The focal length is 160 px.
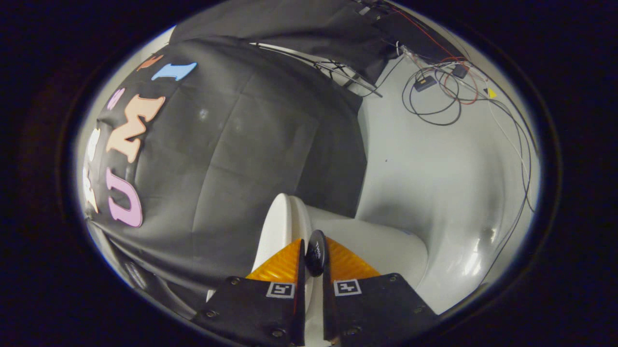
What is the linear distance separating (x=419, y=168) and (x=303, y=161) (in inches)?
18.47

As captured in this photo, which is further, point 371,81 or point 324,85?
point 371,81

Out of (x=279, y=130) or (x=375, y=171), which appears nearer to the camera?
(x=279, y=130)

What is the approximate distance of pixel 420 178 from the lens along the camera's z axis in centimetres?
45.9

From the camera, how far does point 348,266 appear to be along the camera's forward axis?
9.3 centimetres

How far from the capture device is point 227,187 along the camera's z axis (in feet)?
1.86

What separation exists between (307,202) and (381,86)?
90.3 cm

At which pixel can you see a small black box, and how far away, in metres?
(425, 84), 0.404 metres

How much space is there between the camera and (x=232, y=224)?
0.58 metres

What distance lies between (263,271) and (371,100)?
1.07 meters

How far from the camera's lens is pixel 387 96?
685 mm

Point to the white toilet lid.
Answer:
(281, 225)

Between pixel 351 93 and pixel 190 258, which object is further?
pixel 351 93

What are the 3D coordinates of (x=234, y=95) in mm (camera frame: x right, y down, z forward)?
(-341, -423, 537)

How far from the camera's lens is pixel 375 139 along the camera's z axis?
75.4cm

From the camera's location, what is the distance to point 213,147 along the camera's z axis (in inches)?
21.06

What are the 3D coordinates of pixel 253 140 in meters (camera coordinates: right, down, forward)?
(-0.240, -0.181, 0.593)

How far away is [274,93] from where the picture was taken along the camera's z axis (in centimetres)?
60.0

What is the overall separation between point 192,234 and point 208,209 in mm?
170
